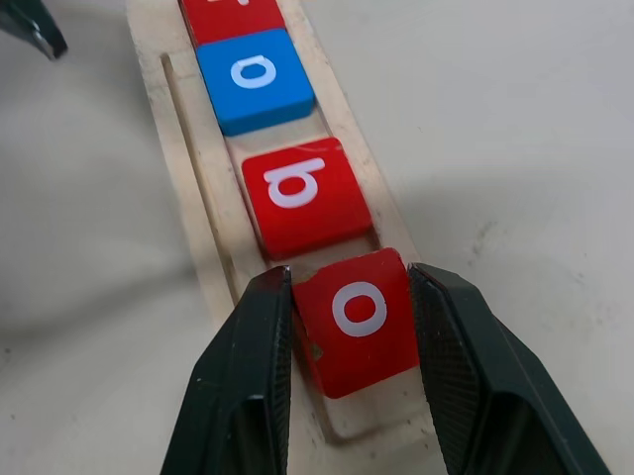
What distance is the spot at pixel column 103, row 386 from the camera at in millimetres? Roughly is fine. Answer in a sentence.
=> The camera sees the spot at pixel column 103, row 386 at a depth of 100 mm.
Estimate the camera's range to the spot at pixel column 515, row 180. Give it in millimetres. Roughly is fine. Answer in a sentence.
=> Looking through the camera, the spot at pixel column 515, row 180 is about 127 mm away.
how far away is the spot at pixel column 605, row 350 from the camera in this shot
Give it in millimetres. Roughly is fine. Answer in a sentence.
=> The spot at pixel column 605, row 350 appears at a camera distance of 110 mm.
In the actual world, the spot at pixel column 605, row 350 is how far from the spot at pixel column 318, row 254 in millimetres? Roughly is fine. Answer in a sentence.
=> The distance of the spot at pixel column 605, row 350 from the spot at pixel column 318, row 254 is about 85 mm.
70 mm — is the spot at pixel column 338, row 136 closer than that to the camera?
=> No.
